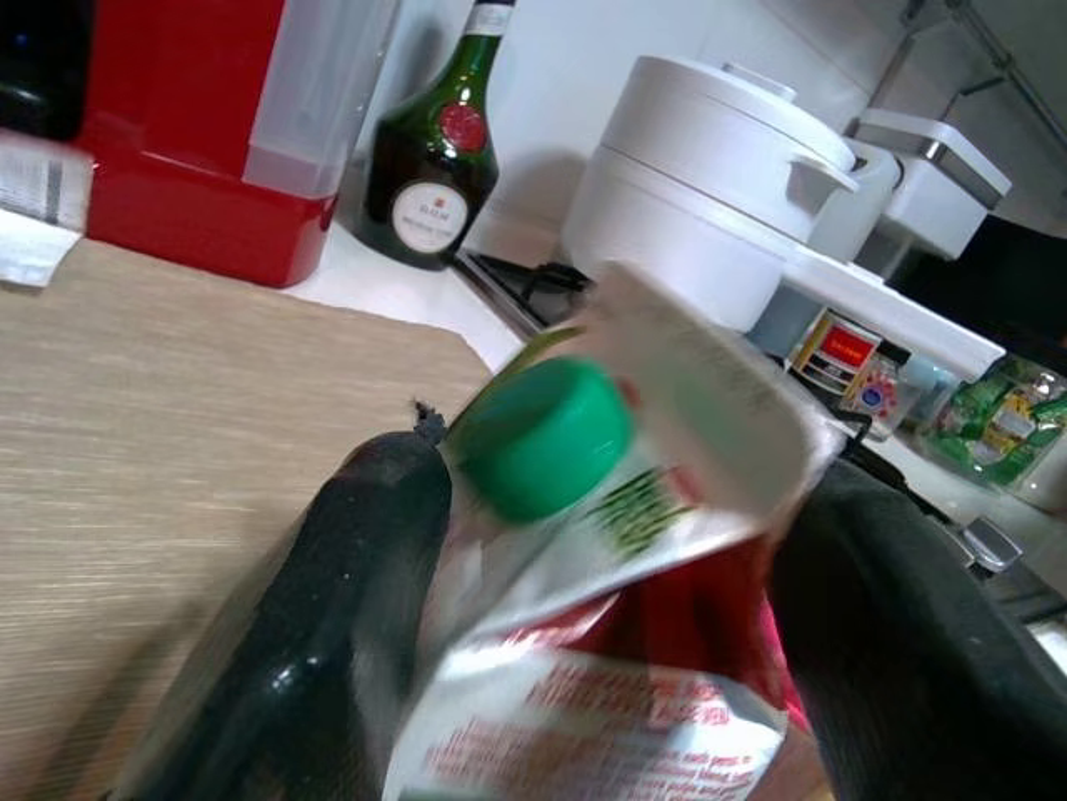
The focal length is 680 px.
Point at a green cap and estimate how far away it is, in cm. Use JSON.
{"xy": [546, 433], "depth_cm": 9.0}
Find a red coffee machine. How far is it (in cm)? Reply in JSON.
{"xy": [217, 112], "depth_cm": 30.1}
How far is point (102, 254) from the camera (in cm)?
30.0
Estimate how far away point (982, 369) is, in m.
0.487
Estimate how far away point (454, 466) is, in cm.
10.1
